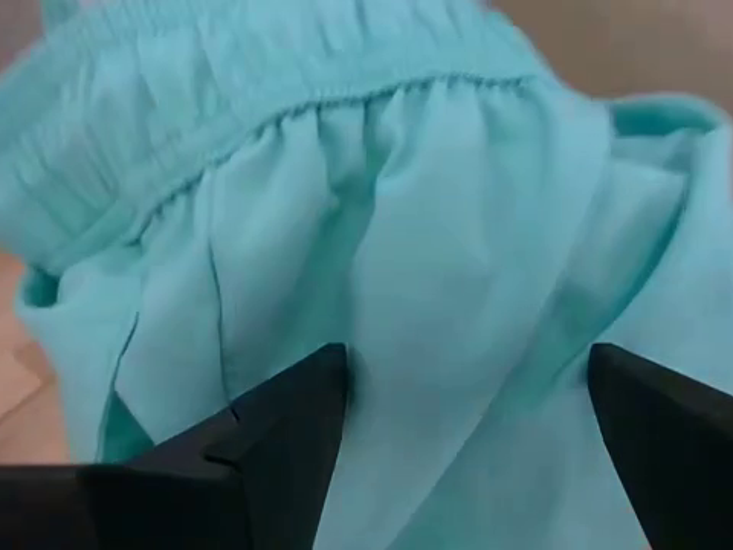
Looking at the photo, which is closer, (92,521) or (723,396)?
(92,521)

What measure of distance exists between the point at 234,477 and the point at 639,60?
0.381 meters

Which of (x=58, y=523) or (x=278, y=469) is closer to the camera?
(x=58, y=523)

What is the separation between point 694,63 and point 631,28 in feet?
0.159

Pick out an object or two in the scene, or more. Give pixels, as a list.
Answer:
- bright turquoise fabric garment (431, 262)
- shorts (431, 229)

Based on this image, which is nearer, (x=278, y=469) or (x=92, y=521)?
(x=92, y=521)

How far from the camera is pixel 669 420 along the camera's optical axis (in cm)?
6.9

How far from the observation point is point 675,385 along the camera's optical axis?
2.95 inches

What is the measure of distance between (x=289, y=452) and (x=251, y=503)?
12 millimetres

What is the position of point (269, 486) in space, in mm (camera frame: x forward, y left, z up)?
(67, 13, -28)

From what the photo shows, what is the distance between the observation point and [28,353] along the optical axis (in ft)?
0.871

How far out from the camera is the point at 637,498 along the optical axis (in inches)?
3.10

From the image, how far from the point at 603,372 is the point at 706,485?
0.098 feet

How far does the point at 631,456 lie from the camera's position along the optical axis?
0.080 metres

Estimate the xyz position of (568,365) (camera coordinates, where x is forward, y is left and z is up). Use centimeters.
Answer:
(11.4, -4.8, -2.2)

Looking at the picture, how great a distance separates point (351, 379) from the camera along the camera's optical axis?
0.370ft

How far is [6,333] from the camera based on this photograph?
10.50 inches

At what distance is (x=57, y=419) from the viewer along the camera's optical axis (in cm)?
25.9
